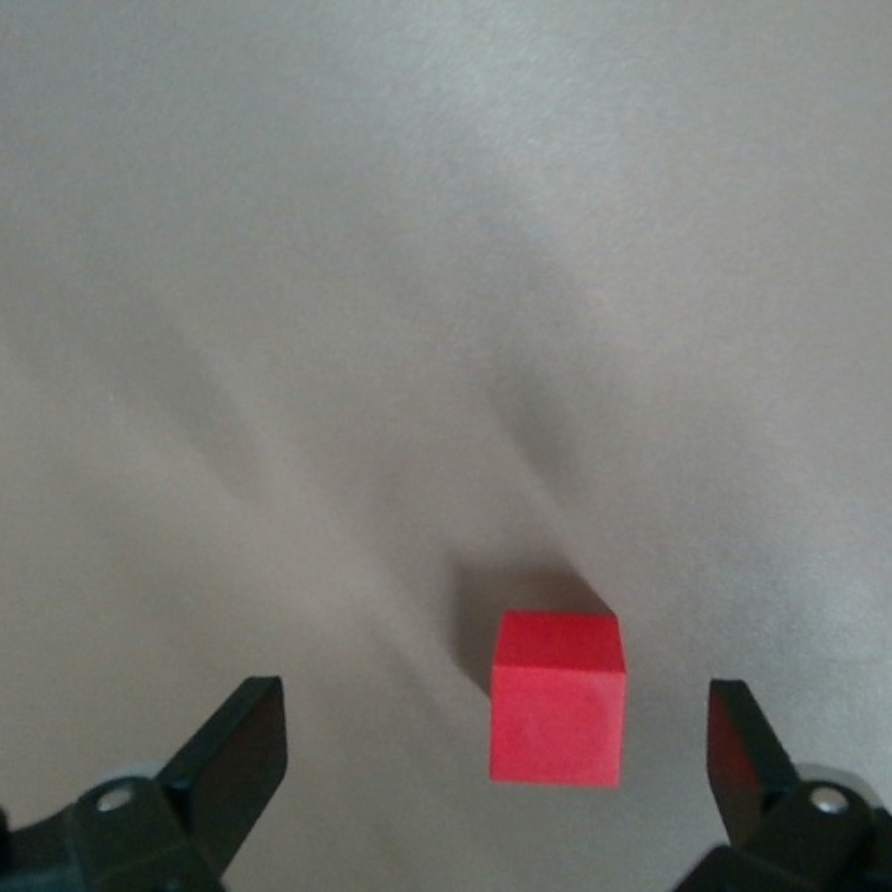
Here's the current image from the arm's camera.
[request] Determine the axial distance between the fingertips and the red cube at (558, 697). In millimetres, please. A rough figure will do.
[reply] 6
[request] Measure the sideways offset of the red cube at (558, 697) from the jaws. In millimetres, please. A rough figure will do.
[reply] 14 to the right
